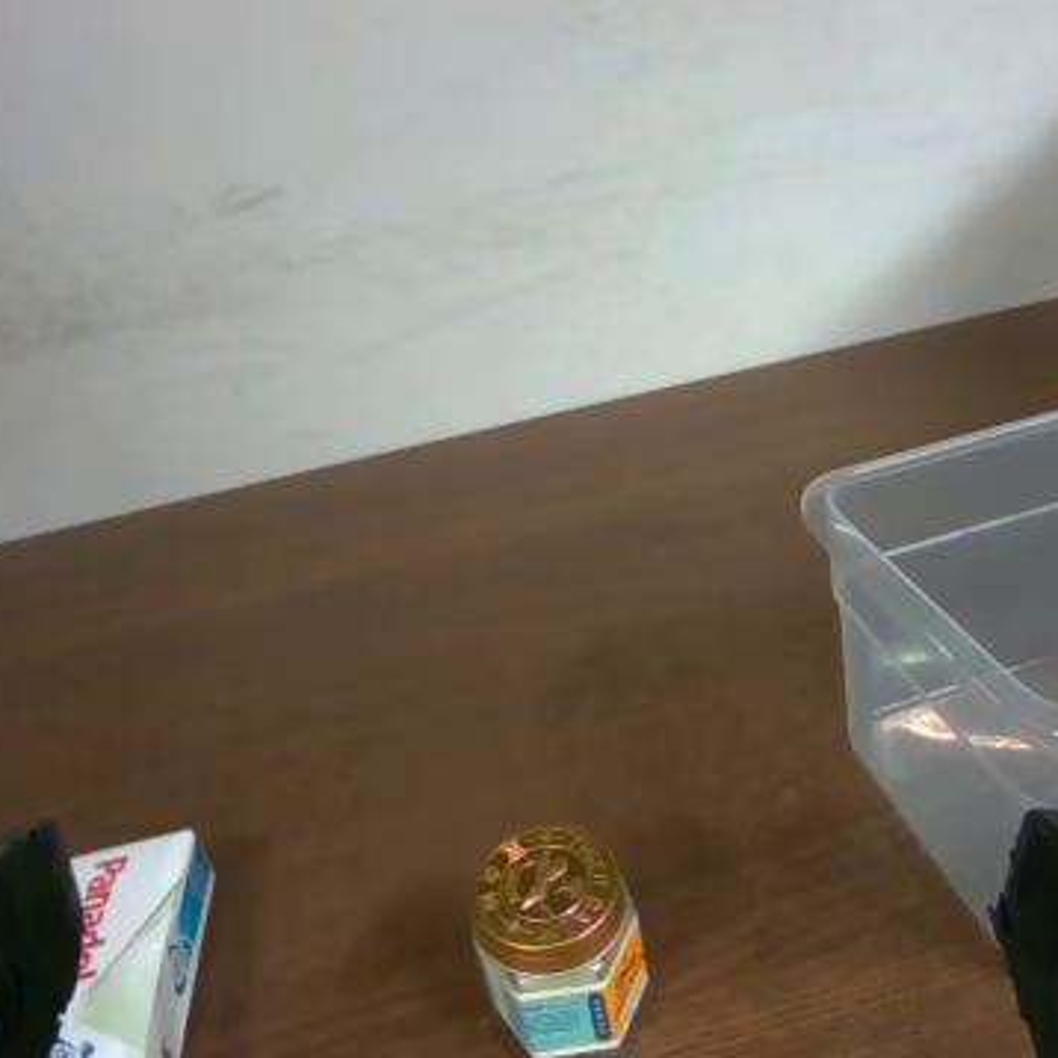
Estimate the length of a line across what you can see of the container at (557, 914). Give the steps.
True size: about 4.0 cm
Opposite edges: (481, 958), (637, 926)
Size in pixels = sqrt((637 - 481)^2 + (958 - 926)^2) = 159 px
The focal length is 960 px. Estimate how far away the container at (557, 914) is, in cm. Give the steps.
Distance from the camera = focal length * true size / size in pixels = 960 * 4.0 / 159 = 24.2 cm
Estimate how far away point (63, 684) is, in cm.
45.5
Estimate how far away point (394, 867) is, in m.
0.322
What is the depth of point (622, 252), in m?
0.600
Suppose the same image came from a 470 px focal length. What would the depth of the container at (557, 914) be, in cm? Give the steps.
Distance from the camera = focal length * true size / size in pixels = 470 * 4.0 / 159 = 11.8 cm
